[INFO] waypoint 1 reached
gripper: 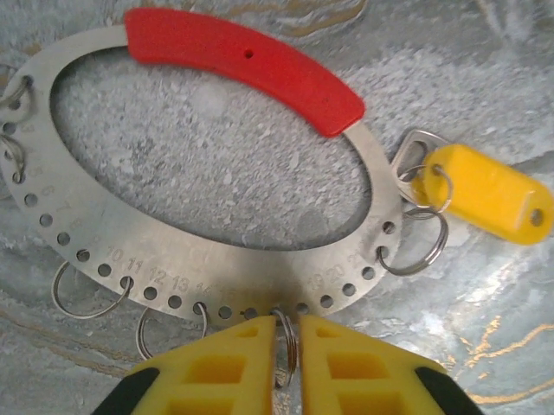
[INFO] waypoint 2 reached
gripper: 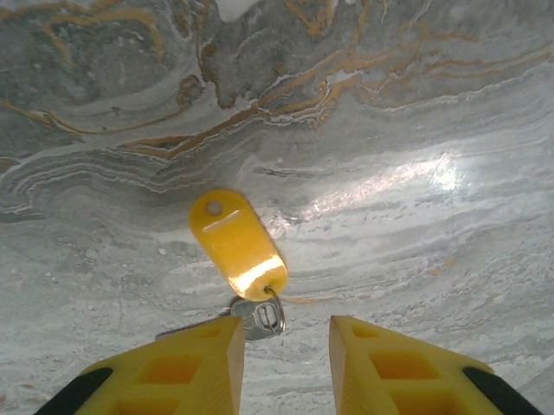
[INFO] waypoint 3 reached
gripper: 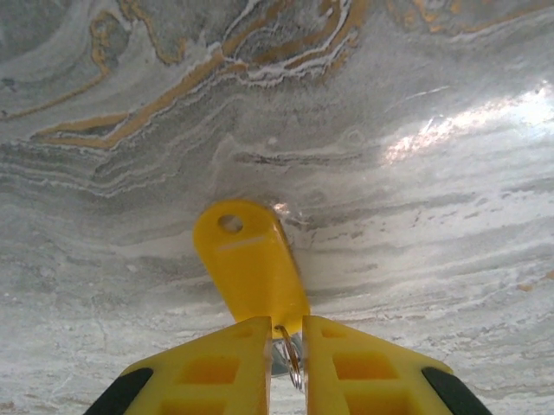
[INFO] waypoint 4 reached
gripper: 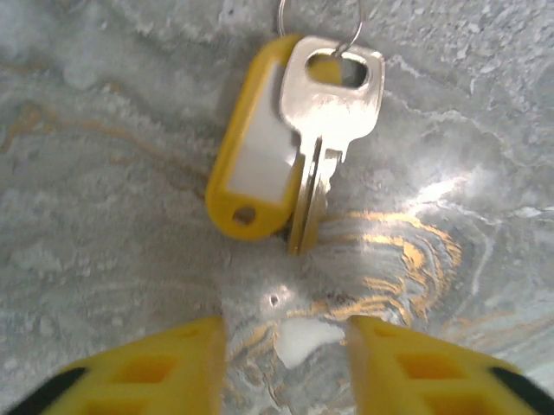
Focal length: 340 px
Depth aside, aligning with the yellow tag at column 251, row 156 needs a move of 0.9 cm to the left and 4.8 cm up.
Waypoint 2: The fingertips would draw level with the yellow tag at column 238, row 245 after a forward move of 3.5 cm.
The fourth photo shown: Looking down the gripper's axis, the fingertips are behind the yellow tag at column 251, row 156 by 1.0 cm.
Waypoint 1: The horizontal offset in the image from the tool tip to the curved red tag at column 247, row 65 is 1.3 cm to the left.
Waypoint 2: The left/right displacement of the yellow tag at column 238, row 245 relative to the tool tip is 1.7 cm to the left.
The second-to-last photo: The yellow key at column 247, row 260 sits 2.5 cm from the gripper's fingertips.
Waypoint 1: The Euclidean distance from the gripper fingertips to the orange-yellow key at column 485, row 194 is 7.6 cm.
